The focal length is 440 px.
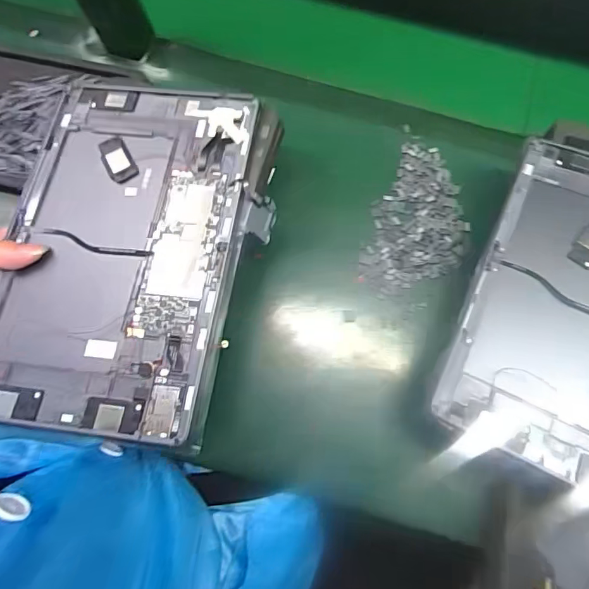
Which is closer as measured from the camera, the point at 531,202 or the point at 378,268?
the point at 531,202

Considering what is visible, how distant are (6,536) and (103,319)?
0.121m

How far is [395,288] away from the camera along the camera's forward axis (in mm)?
414

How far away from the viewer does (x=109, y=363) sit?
0.325 m

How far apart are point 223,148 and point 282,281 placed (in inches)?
5.56

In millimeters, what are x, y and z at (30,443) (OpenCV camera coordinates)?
(-164, 88, 326)

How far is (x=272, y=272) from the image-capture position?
0.427 m

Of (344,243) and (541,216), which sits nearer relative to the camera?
(541,216)

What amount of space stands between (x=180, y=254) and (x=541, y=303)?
0.886 ft

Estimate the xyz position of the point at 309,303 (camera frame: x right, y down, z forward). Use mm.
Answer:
(17, 5, 421)

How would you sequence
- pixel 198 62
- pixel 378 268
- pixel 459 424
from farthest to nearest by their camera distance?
pixel 198 62 > pixel 378 268 > pixel 459 424

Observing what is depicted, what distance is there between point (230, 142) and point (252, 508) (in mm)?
356

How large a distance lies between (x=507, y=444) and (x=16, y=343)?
1.104 feet

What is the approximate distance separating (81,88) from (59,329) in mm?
198

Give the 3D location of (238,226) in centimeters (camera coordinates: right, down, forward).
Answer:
(-3.9, -5.4, 32.7)

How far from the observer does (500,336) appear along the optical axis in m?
0.315

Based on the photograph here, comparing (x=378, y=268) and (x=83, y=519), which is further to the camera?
(x=378, y=268)

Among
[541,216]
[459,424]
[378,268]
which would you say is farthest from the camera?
[378,268]

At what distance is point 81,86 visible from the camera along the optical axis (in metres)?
0.371

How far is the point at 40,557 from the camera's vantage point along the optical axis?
279mm

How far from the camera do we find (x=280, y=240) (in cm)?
43.3

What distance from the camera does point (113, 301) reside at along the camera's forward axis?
13.05 inches

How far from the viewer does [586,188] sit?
1.082 ft
